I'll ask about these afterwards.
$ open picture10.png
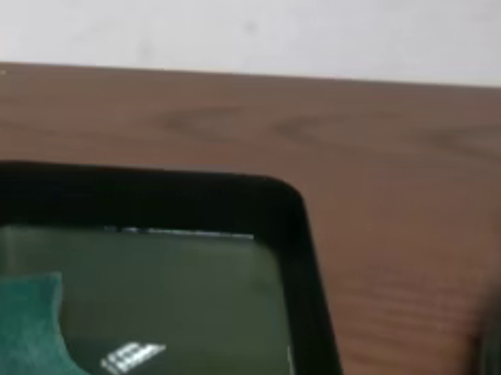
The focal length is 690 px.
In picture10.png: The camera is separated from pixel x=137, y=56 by 587 millimetres.
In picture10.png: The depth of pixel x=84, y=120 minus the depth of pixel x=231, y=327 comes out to 166 millimetres.
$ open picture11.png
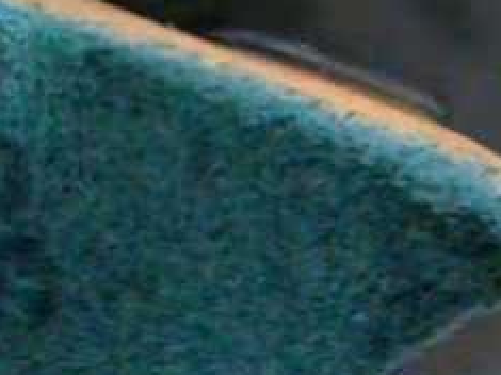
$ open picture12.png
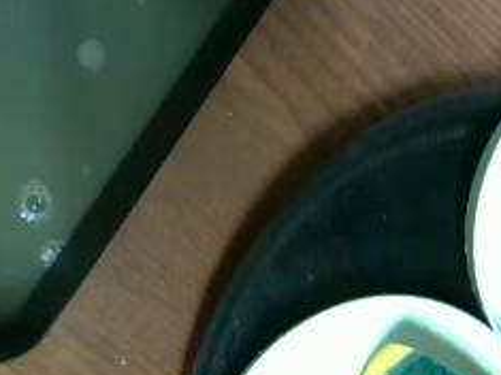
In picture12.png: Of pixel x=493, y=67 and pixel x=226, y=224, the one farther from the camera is pixel x=493, y=67.
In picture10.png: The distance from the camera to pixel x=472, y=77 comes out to 625 millimetres.
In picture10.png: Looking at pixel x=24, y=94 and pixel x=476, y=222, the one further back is pixel x=24, y=94.
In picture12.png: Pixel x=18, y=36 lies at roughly 287 millimetres from the camera.
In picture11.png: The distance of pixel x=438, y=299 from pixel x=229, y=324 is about 18 millimetres.
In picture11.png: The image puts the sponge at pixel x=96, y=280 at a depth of 61 millimetres.
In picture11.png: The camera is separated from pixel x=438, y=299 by 65 millimetres.
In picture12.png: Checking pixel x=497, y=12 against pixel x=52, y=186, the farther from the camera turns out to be pixel x=497, y=12.
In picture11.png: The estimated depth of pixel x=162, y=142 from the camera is 58 millimetres.
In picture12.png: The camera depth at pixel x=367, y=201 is 351 millimetres.
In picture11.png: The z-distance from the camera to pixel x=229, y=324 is 64 millimetres.
